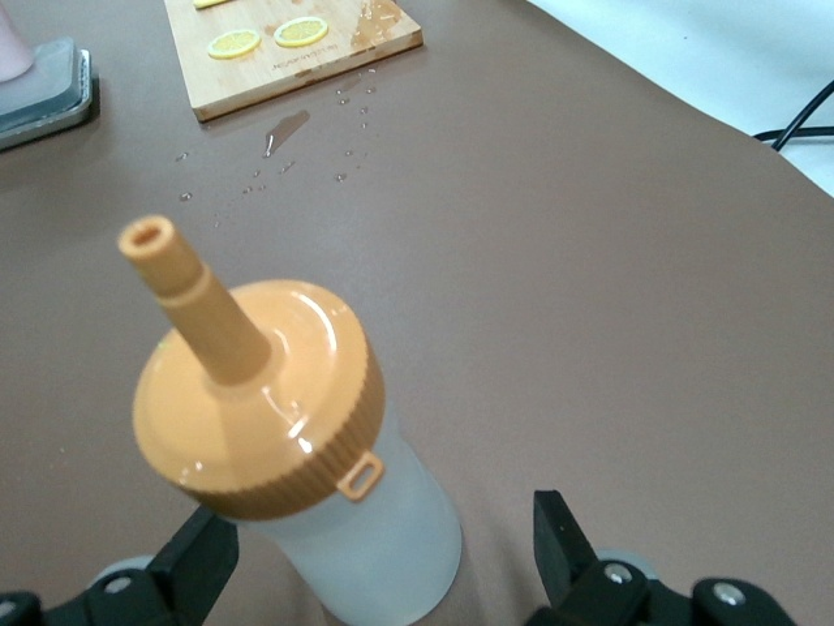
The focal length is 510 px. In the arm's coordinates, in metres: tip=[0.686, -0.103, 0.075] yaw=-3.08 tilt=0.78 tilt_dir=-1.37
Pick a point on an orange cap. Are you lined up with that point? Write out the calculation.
Orange cap: pixel (258, 404)
Going straight down, the gripper lands at: (386, 498)
Gap right in the image ≈ -0.011 m
Gap up in the image ≈ -0.004 m
Image right, in the arm's axes = (cos(yaw), sin(yaw)) = (cos(-3.08), sin(-3.08)) = (-0.998, -0.062)
Image up, in the arm's axes = (-sin(yaw), cos(yaw)) = (0.062, -0.998)
Move = gap right · image right + gap up · image up = -0.011 · (-0.998, -0.062) + (-0.004) · (0.062, -0.998) = (0.011, 0.005) m
Goal = tip + move = (0.686, -0.103) + (0.011, 0.005) = (0.697, -0.098) m
Length of the move = √(0.011² + 0.005²) = 0.012 m
Lined up (within 0.02 m)? 0.012 < 0.02, so yes
